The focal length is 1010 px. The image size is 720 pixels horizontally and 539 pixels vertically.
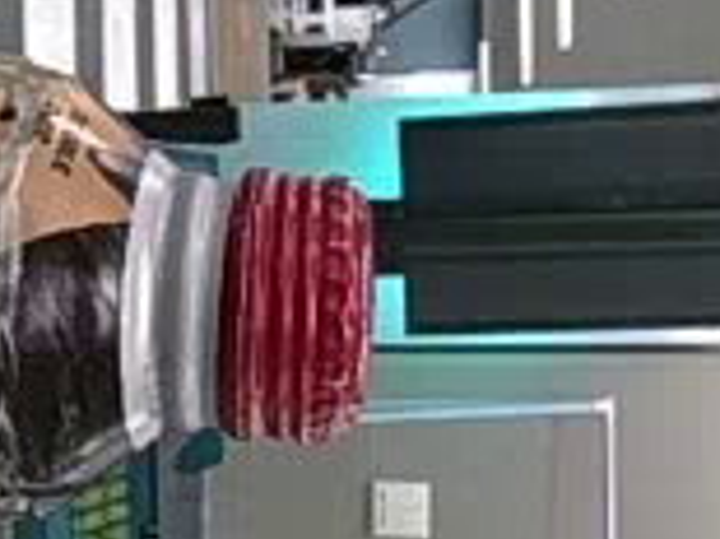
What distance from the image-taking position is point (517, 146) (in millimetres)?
1582

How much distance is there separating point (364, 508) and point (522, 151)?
41.92 inches

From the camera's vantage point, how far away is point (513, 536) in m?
2.310

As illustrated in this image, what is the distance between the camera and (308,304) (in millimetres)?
136

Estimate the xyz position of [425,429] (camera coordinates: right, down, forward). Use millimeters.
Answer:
(136, 360, 2307)

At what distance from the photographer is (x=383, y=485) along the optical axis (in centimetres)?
231.3

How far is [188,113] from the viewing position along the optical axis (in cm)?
173.3

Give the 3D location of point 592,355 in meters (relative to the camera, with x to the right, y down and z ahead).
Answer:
(0.490, 0.187, 2.283)

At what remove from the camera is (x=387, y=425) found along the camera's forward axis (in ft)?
7.579

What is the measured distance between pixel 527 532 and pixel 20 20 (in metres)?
2.242

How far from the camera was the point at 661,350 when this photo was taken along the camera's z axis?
231.3 cm

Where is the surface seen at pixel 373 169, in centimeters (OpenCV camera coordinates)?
(2.3, -23.0, 235.8)

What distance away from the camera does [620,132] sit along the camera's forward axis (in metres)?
1.590

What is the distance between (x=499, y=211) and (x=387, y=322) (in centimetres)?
81.5

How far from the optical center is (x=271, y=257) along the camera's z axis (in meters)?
0.136

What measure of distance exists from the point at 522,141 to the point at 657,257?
0.848ft
